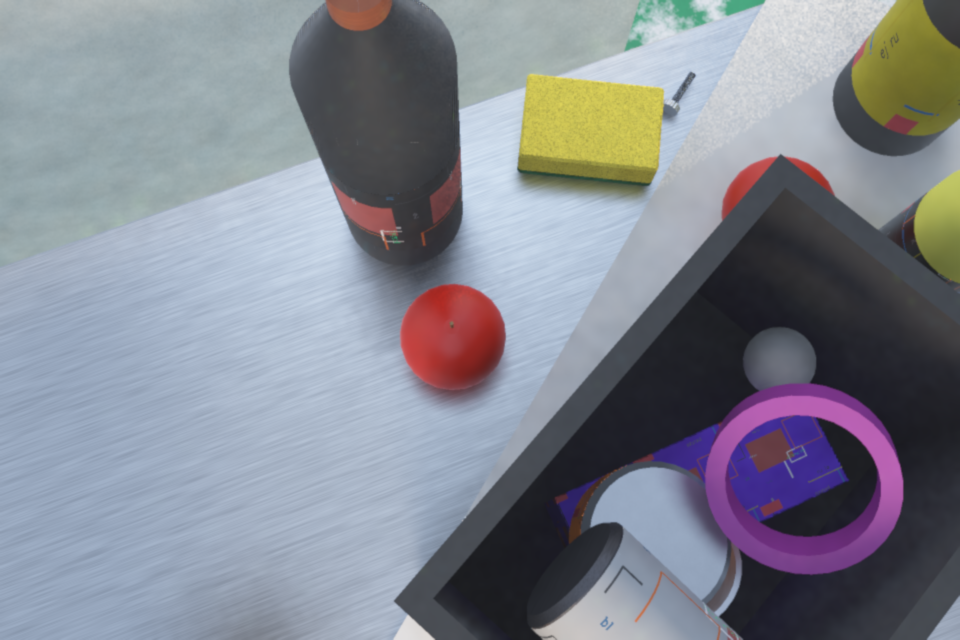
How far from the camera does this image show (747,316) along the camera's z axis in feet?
2.27

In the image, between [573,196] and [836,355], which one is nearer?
[836,355]

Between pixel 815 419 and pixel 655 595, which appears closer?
pixel 655 595

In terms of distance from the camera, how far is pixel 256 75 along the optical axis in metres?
1.07

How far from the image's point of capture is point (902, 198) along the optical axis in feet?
2.44

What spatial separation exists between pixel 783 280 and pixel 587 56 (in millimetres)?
809

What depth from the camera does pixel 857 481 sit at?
694mm

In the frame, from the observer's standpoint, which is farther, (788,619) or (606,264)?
(606,264)

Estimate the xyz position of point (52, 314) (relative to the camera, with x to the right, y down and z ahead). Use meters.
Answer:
(-0.313, -0.004, 0.723)

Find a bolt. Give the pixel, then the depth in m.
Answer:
[673, 103], 0.746 m

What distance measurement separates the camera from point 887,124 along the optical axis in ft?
2.32

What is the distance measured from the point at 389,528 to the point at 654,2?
4.117ft

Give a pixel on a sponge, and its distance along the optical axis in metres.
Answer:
[591, 130], 0.720 metres

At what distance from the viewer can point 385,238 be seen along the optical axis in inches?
26.29

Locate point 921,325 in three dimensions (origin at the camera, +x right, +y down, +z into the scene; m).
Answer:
(0.235, 0.003, 0.524)

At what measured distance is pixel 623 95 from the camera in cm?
72.6

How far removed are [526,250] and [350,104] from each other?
272 millimetres

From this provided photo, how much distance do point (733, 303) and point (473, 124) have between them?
0.24 metres

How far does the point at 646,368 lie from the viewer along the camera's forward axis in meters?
0.71
